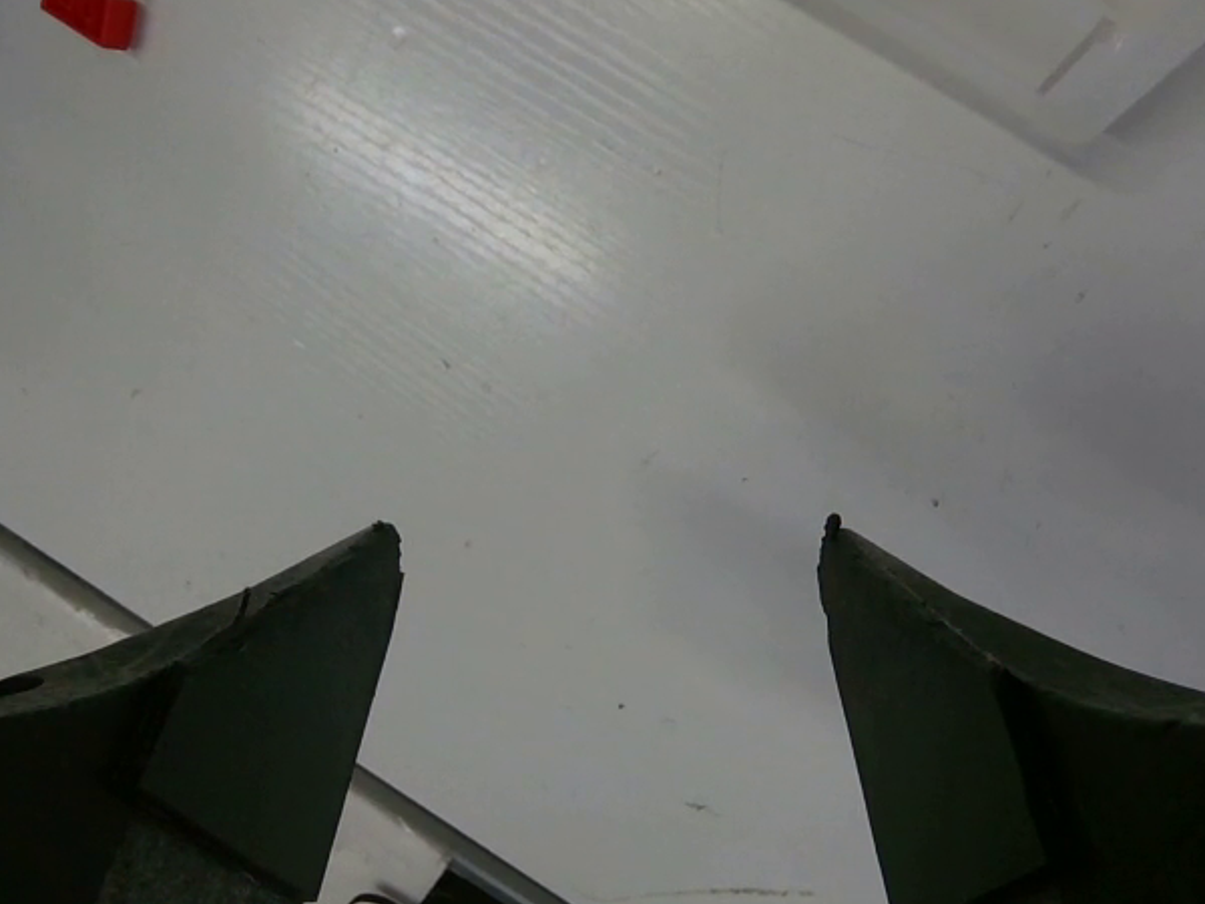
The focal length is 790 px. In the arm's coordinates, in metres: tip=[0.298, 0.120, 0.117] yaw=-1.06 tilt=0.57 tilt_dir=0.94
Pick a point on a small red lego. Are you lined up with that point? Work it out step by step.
Small red lego: at (85, 1)
Going straight down, the gripper lands at: (710, 391)
Offset right in the image ≈ -0.196 m
Offset up in the image ≈ 0.114 m
Image right, in the arm's axes = (cos(yaw), sin(yaw)) = (cos(-1.06), sin(-1.06)) = (0.489, -0.872)
Image up, in the arm's axes = (-sin(yaw), cos(yaw)) = (0.872, 0.489)
Move = offset right × image right + offset up × image up = -0.196 × (0.489, -0.872) + 0.114 × (0.872, 0.489) = (0.004, 0.227) m
Goal = tip + move = (0.298, 0.120) + (0.004, 0.227) = (0.302, 0.347) m
Distance to move = √(0.004² + 0.227²) = 0.227 m
Lined up (within 0.02 m)? 0.227 ≥ 0.02, so no
